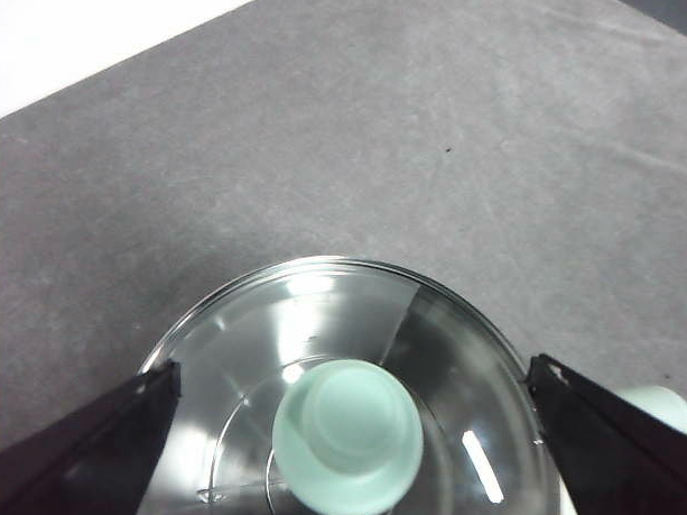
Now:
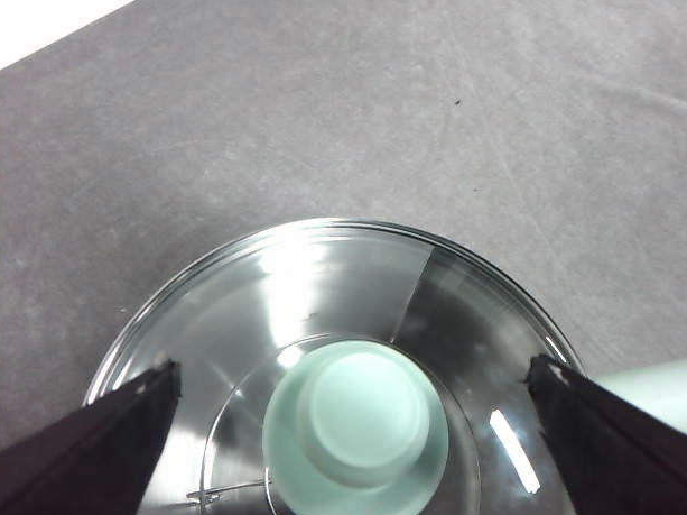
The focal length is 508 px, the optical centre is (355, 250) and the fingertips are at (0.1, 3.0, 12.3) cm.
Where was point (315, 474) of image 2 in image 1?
[316, 462]
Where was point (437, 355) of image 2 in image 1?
[418, 375]
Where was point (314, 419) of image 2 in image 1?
[317, 416]
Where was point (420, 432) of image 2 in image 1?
[402, 431]
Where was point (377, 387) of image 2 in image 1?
[369, 394]
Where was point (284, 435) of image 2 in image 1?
[290, 431]
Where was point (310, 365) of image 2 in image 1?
[312, 377]
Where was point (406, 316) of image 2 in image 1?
[394, 342]
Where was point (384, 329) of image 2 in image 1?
[375, 352]
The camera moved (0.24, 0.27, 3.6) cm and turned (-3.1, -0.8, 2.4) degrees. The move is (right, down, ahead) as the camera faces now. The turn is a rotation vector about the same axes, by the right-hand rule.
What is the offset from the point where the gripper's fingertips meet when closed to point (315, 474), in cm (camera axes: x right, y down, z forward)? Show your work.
Match in image 1: (316, 462)
Lens distortion: small
Without the rotation = (316, 462) rotated by (3.1, 0.8, -2.4) degrees = (332, 432)
Shift in y = 432 - 474 = -42 px
Pixels from centre = 432 - 250 = 182 px
Depth = (focal length * move down - pixels from centre * move ahead) / shift = (508 * 0.27 - 182 * 3.6) / (-42) = (137.16 - 655.2) / (-42) = -518.04 / (-42) = 12.3 cm
Right of the camera = (x - centre x) * depth / focal length = (315 - 355) * 12.3 / 508 = -1.0 cm
Down from the camera = (y - centre y) * depth / focal length = (474 - 250) * 12.3 / 508 = 5.4 cm
From the fingertips = (right, down, depth) - fingertips = (-1.0, 5.4, 12.3) - (0.1, 3.0, 12.3) = (-1.1, 2.4, 0.0) cm
Would the fingertips close on that exact spot? no
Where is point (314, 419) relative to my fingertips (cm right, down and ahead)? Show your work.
Match in image 1: (317, 416)
Lens distortion: small
Without the rotation = (317, 416) rotated by (3.1, 0.8, -2.4) degrees = (331, 387)
Shift in y = 387 - 419 = -32 px
Pixels from centre = 387 - 250 = 137 px
Depth = (focal length * move down - pixels from centre * move ahead) / shift = (508 * 0.27 - 137 * 3.6) / (-32) = (137.16 - 493.2) / (-32) = -356.04 / (-32) = 11.1 cm
Right of the camera = (x - centre x) * depth / focal length = (314 - 355) * 11.1 / 508 = -0.9 cm
Down from the camera = (y - centre y) * depth / focal length = (419 - 250) * 11.1 / 508 = 3.7 cm
From the fingertips = (right, down, depth) - fingertips = (-0.9, 3.7, 11.1) - (0.1, 3.0, 12.3) = (-1.0, 0.7, -1.2) cm
Would the fingertips close on that exact spot? yes
